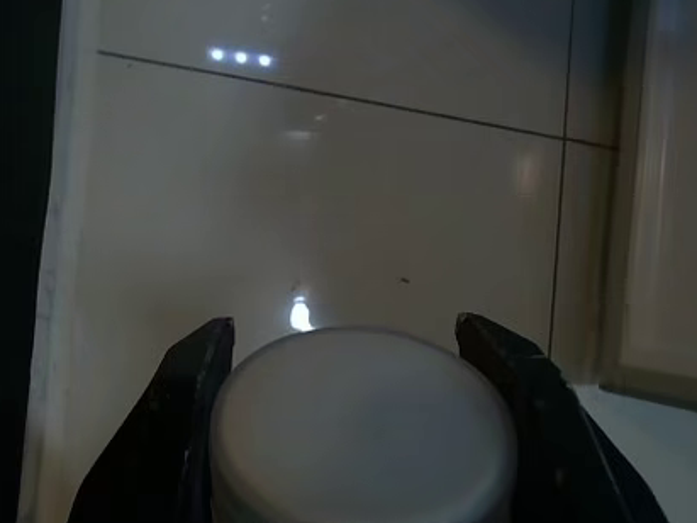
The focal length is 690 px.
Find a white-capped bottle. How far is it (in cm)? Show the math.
Pixel: (362, 464)
Edge pixels: (214, 494), (511, 494)
Size in the image = 511 - 214 = 297 px
Physical size ≈ 2.9 cm
Depth = focal length · physical size / size in the image = 690 · 2.9 / 297 = 6.7 cm
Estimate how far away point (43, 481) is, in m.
0.626
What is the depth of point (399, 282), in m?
0.758
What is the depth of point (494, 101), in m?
0.797
